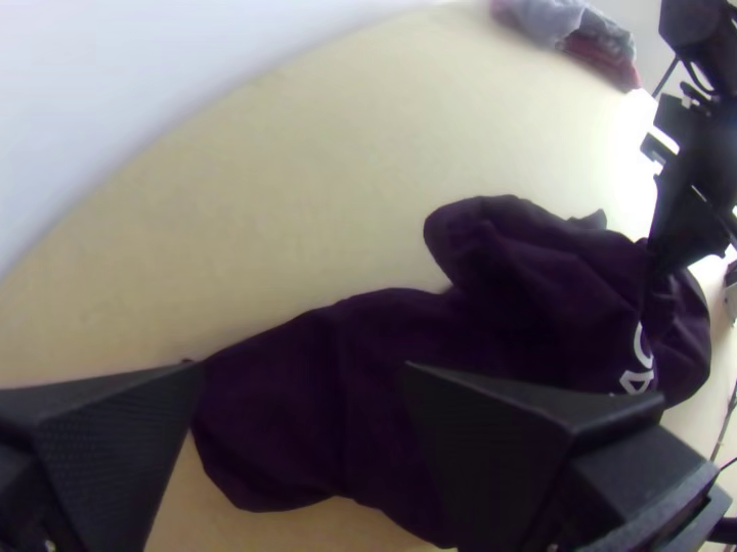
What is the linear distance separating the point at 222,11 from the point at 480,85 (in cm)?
35.3

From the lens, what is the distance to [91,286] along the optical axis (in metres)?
0.263

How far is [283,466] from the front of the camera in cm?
19.8

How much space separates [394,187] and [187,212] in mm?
195

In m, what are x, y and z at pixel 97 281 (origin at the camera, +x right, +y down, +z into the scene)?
(-0.256, 0.004, 0.265)

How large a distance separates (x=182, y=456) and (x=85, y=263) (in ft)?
0.714

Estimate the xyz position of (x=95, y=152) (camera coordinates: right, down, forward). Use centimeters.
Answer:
(-36.0, -17.5, 35.2)

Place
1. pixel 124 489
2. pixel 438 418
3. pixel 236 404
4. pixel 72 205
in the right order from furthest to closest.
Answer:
pixel 72 205, pixel 236 404, pixel 438 418, pixel 124 489

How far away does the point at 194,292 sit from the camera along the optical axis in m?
0.270

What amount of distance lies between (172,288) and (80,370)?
12.4 cm

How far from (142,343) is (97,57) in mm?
344

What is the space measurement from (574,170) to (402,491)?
0.372 m

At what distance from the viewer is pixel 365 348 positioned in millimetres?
223

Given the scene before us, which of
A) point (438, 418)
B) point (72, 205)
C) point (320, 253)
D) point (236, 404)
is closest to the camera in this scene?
point (438, 418)

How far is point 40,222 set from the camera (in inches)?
13.26

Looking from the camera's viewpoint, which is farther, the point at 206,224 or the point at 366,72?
the point at 366,72

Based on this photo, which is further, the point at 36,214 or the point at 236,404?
the point at 36,214

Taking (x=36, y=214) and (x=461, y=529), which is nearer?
(x=461, y=529)

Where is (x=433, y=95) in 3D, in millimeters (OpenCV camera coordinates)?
(84, -209, 372)

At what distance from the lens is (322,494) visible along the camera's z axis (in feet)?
0.673

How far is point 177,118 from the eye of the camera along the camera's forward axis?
42.2 centimetres

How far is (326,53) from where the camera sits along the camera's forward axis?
39.5cm

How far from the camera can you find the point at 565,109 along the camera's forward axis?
0.392 meters
